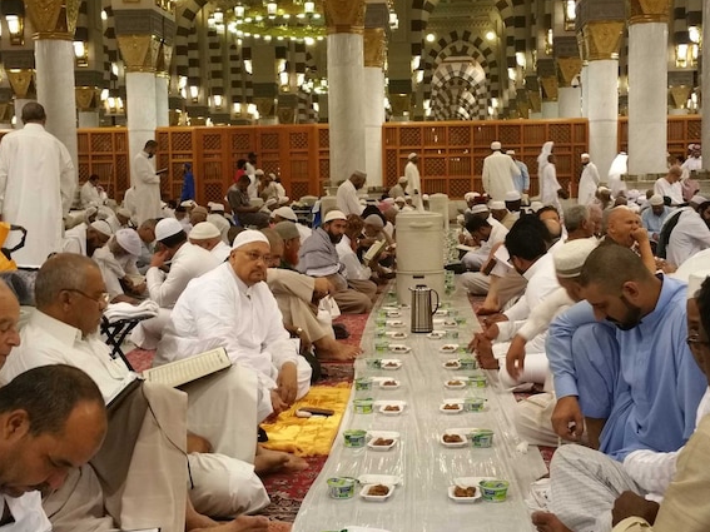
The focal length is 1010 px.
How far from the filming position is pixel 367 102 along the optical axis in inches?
648

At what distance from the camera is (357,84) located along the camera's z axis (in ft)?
43.3

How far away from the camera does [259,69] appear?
24.6m

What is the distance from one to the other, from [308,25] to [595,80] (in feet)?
17.5

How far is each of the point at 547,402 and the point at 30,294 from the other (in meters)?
2.22

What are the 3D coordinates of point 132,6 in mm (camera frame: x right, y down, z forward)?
(-3377, -3931, 15307)

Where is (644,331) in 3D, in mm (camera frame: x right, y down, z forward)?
(939, 211, 3244)

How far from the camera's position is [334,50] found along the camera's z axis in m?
13.1

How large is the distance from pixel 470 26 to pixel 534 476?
31.2 metres

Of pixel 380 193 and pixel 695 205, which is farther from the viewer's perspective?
pixel 380 193

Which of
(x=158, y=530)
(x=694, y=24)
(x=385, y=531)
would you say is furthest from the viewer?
(x=694, y=24)

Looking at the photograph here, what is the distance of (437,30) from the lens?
33.9m

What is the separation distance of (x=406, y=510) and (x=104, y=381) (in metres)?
1.09

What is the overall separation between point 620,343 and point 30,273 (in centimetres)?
299

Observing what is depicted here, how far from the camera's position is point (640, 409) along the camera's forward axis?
10.7 ft

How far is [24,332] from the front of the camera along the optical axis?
10.9 ft

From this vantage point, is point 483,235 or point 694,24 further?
point 694,24

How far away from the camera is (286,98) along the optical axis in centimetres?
2489

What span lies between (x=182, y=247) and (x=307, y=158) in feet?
36.6

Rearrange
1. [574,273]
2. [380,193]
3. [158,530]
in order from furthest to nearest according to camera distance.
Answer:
[380,193] > [574,273] > [158,530]

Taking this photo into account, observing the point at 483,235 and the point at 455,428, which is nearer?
the point at 455,428

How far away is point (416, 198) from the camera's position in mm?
12617

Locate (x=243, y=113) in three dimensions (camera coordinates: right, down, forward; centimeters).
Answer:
(-299, -411, 2709)
